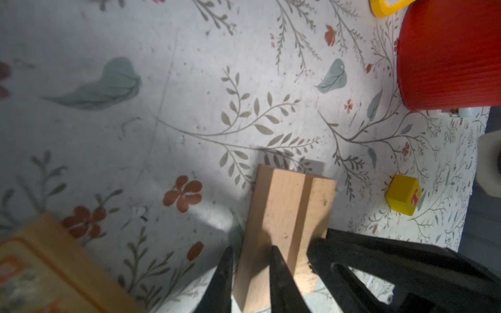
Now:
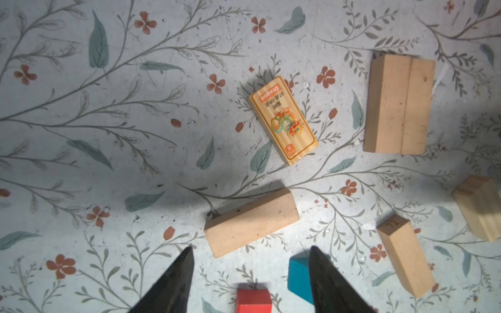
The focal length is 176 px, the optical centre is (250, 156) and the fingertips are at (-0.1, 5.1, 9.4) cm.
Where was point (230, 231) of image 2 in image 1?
out of view
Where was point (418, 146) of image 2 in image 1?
[308, 283]
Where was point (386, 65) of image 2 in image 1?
[273, 184]
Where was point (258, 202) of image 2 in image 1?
out of view
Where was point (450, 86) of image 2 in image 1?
[343, 191]
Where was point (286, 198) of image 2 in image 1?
out of view
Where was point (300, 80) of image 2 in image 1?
[124, 205]
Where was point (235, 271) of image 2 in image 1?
out of view
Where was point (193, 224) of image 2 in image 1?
out of view
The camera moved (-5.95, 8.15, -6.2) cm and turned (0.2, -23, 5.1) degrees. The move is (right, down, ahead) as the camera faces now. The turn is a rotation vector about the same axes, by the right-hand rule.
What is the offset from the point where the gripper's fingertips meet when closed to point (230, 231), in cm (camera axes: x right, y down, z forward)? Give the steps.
In image 1: out of view, so can't triangulate
Depth ≈ 14.0 cm
Right of the camera ≈ -1.6 cm
Down from the camera ≈ 5.6 cm
Offset = (right, down, depth) - fingertips = (-1.6, 5.6, 14.0) - (-0.1, 5.1, 9.4) = (-1.5, 0.5, 4.6) cm
Is that point where the fingertips would close? no
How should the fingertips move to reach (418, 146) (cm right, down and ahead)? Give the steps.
In image 1: (308, 283)
Lens distortion: small
With the camera's turn undone = (308, 283) rotated by (-0.2, 23, -5.1) degrees = (421, 309)
Shift in y = 309 - 146 = 163 px
Pixels from centre = 309 - 156 = 153 px
Depth = (focal length · move down - pixels from centre · move ahead) / shift = (176 · 8.15 - 153 · (-6.2)) / 163 = (1434.4 - (-948.6)) / 163 = 2383 / 163 = 14.6 cm
Right of the camera = (x - centre x) · depth / focal length = (418 - 250) · 14.6 / 176 = 13.9 cm
Down from the camera = (y - centre y) · depth / focal length = (146 - 156) · 14.6 / 176 = -0.8 cm
Offset = (right, down, depth) - fingertips = (13.9, -0.8, 14.6) - (-0.1, 5.1, 9.4) = (14.0, -5.9, 5.2) cm
Is that point where the fingertips would close? no
